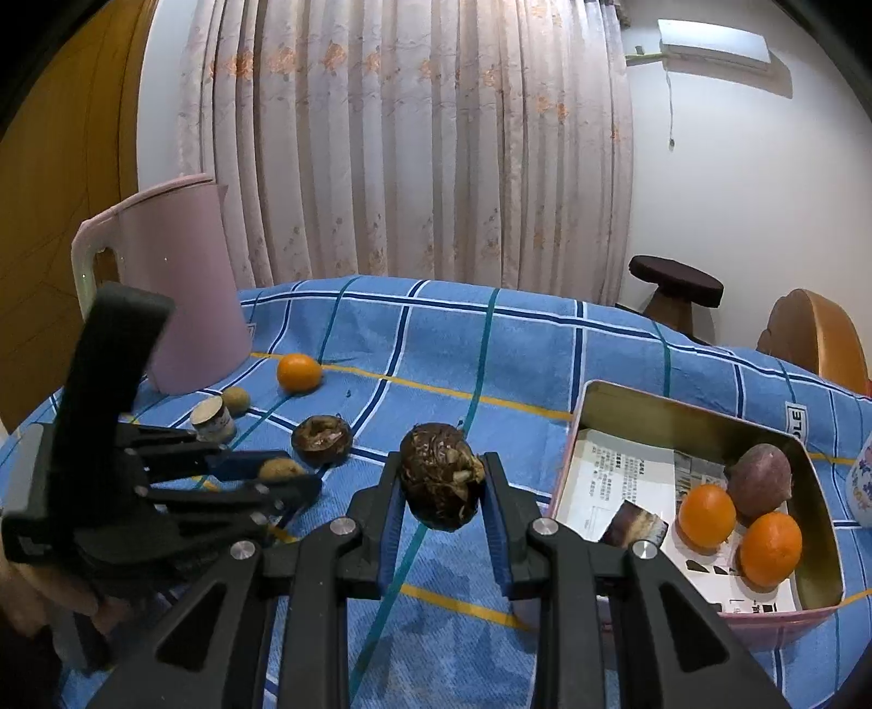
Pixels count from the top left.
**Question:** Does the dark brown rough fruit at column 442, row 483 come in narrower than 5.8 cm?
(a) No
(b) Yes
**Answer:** (b) Yes

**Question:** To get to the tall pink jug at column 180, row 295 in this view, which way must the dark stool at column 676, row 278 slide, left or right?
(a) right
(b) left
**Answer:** (b) left

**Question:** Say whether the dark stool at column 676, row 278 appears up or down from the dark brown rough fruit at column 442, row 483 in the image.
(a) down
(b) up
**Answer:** (b) up

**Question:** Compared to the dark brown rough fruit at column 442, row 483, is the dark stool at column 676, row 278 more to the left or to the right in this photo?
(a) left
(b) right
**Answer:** (b) right

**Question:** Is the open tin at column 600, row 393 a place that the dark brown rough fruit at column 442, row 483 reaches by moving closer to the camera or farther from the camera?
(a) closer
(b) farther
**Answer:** (b) farther

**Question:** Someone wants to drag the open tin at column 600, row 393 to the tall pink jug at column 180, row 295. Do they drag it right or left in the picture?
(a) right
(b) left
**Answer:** (b) left

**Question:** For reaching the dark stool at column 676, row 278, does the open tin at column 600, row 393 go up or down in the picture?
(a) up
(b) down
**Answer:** (a) up

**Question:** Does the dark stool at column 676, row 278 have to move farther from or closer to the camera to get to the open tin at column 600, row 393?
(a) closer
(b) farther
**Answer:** (a) closer

